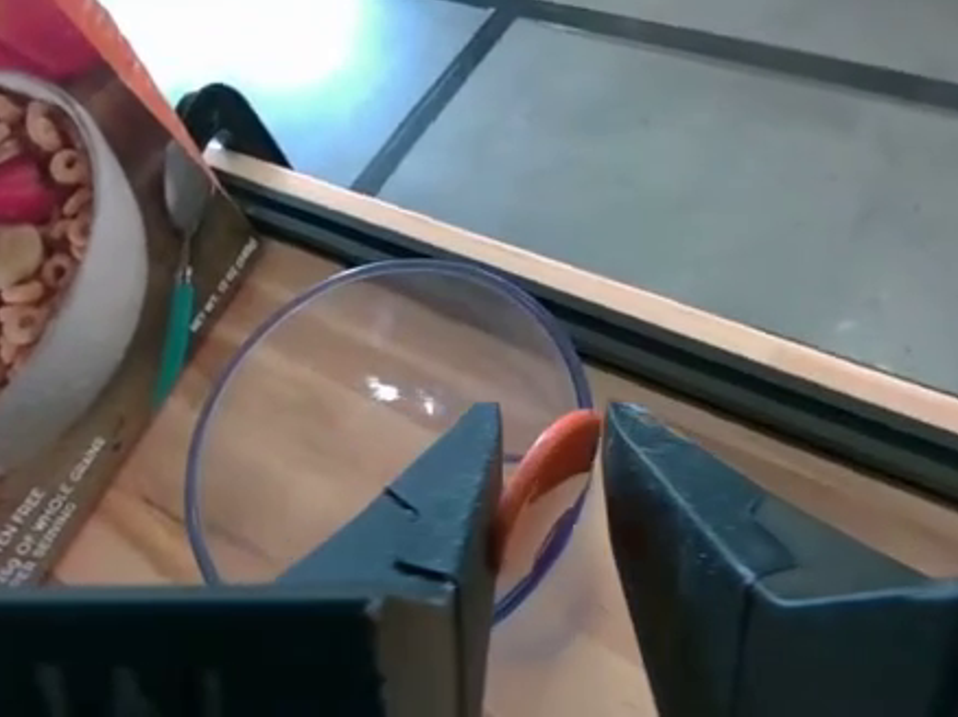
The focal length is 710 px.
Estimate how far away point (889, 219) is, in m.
1.26
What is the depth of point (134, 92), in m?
0.29
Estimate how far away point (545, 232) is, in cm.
142.9
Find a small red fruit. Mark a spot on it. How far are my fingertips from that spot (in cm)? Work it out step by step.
Where the fingertips would meet: pixel (566, 443), depth ≈ 10.9 cm
Small red fruit: pixel (5, 195), depth ≈ 25.8 cm
Forward = object depth − fingertip depth = 25.8 − 10.9 = 14.9 cm
Right of the fingertips ≈ -19.0 cm
Down from the fingertips ≈ -6.5 cm
Straight-line distance = √(forward² + right² + down²) = √(14.9² + (-19.0)² + (-6.5)²) = 25.0 cm
